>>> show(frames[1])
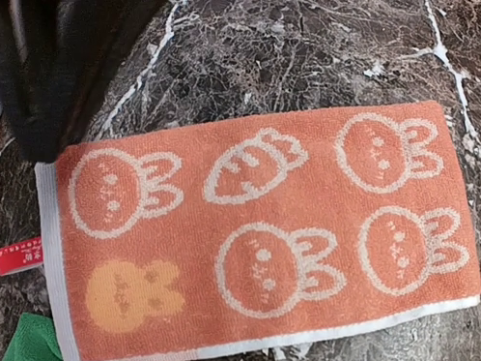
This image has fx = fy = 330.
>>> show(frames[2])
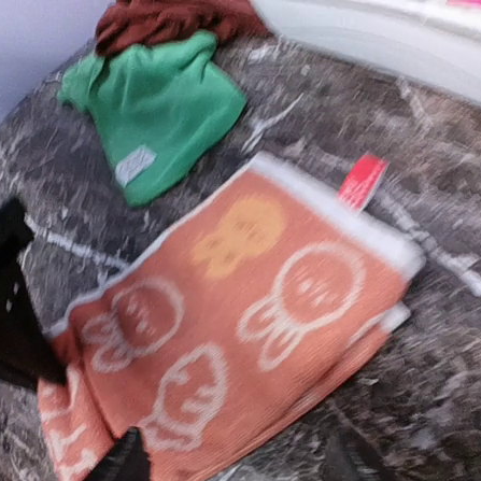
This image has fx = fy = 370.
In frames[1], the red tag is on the left.
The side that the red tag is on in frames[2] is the right.
